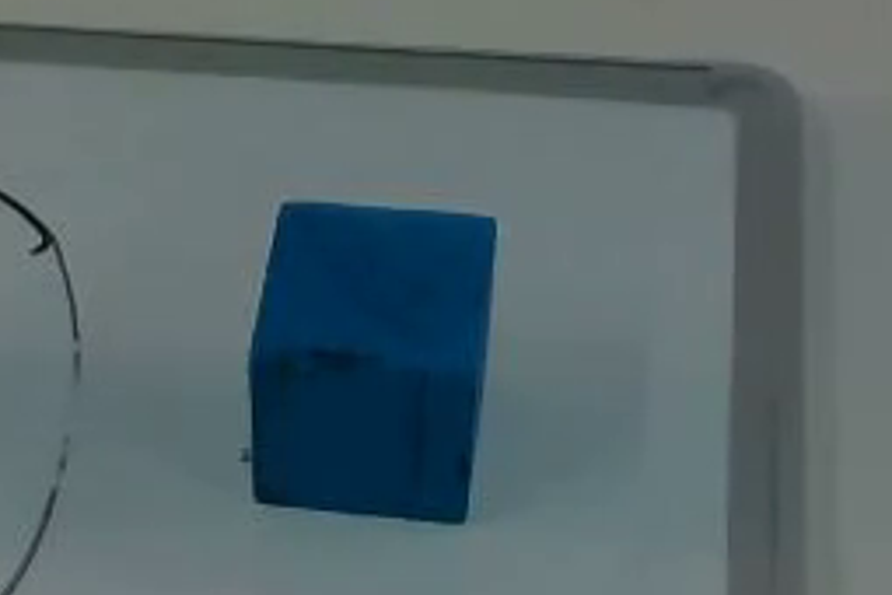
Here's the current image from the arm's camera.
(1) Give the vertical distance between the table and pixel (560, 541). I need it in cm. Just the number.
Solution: 0.0
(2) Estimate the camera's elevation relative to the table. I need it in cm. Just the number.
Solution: 36.7
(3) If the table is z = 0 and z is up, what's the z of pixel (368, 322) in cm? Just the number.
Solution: 5.5
